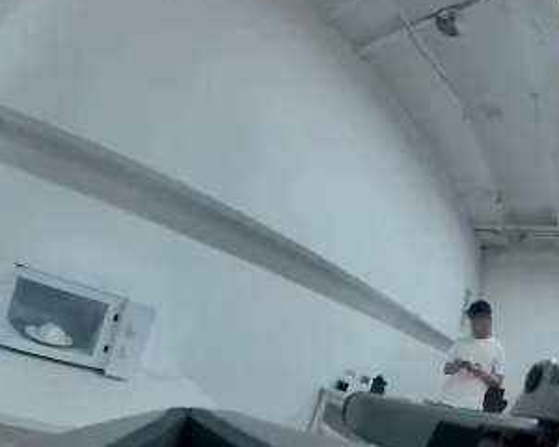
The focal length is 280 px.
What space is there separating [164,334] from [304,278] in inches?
34.23

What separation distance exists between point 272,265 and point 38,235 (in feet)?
3.619

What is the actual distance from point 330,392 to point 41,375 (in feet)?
5.751

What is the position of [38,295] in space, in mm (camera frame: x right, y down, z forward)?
(-654, 183, 565)

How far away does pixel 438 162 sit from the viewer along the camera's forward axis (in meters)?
3.002

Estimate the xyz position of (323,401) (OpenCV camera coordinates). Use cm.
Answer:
(35.5, 117.4, 172.0)

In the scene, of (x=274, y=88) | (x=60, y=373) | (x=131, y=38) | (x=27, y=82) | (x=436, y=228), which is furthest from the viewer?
(x=436, y=228)

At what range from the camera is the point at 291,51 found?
1540 mm

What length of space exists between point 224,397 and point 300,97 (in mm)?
1613

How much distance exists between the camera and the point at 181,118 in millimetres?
1033

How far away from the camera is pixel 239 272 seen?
1330 mm

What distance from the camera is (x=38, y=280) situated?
546 millimetres

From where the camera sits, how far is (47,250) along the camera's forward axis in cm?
76.7

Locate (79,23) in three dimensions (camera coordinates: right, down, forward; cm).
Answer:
(-66.9, -79.5, 78.1)

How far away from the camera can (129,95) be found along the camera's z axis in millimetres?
897

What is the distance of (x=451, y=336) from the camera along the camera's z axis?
10.426ft

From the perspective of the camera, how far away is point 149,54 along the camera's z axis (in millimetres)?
966

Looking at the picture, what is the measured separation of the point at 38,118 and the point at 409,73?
96.07 inches

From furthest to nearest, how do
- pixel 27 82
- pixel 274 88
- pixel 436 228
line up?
pixel 436 228 > pixel 274 88 > pixel 27 82

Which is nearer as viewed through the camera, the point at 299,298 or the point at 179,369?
the point at 179,369

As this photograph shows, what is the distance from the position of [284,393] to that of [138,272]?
3.679ft

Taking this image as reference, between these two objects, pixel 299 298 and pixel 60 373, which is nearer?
pixel 60 373

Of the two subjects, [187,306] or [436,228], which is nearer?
[187,306]
